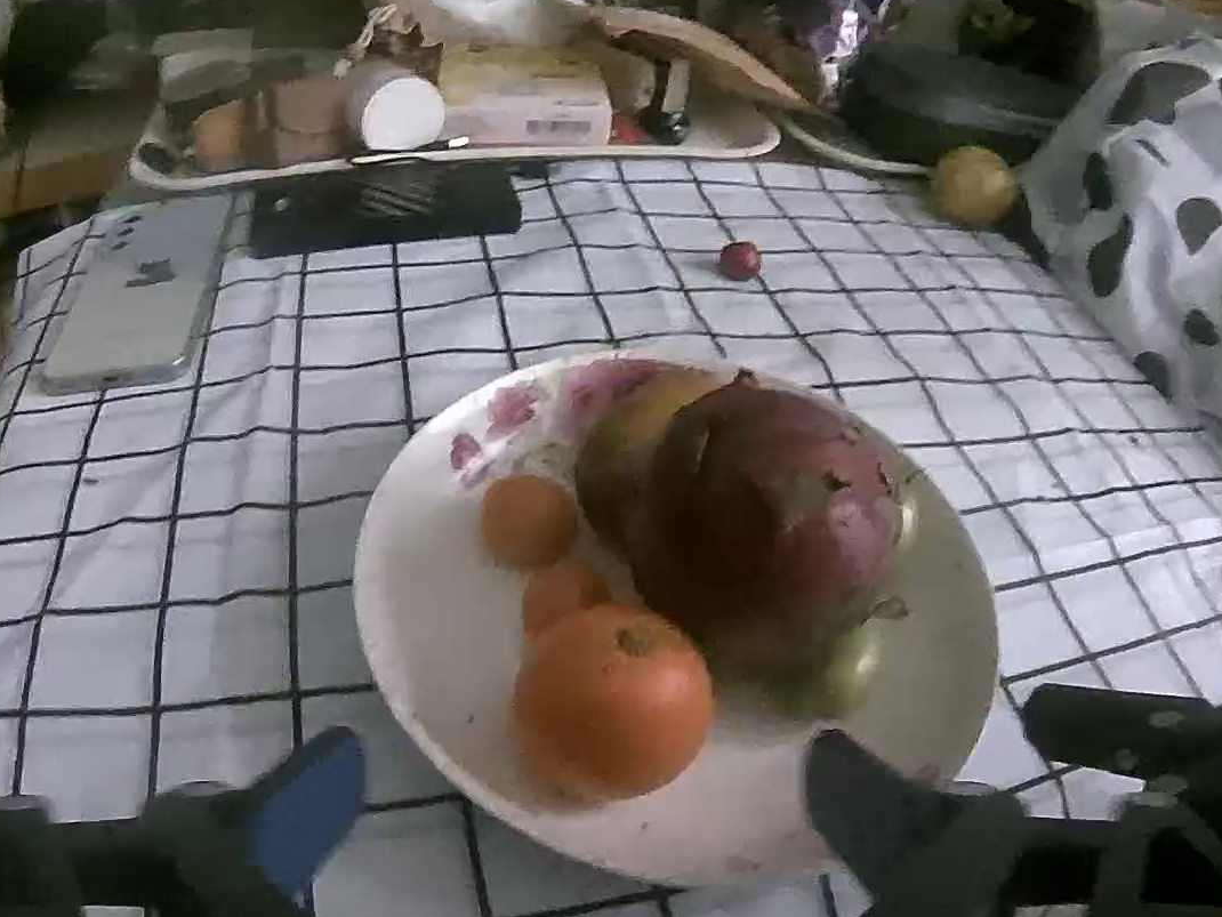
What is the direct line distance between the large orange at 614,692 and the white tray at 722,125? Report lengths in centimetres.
49 cm
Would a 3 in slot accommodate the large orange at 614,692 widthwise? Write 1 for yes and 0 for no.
1
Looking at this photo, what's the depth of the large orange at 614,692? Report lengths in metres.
0.20 m
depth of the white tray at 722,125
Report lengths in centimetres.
54 cm
